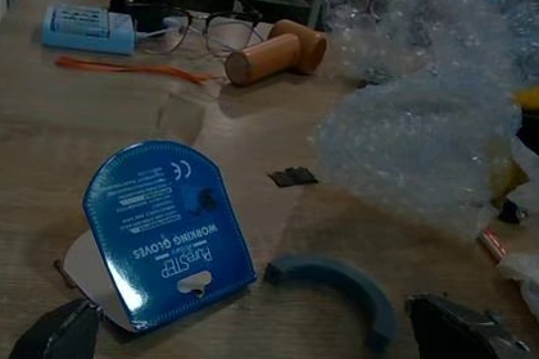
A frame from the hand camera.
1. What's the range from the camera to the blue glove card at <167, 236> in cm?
23.5 cm
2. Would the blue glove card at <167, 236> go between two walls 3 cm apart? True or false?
false
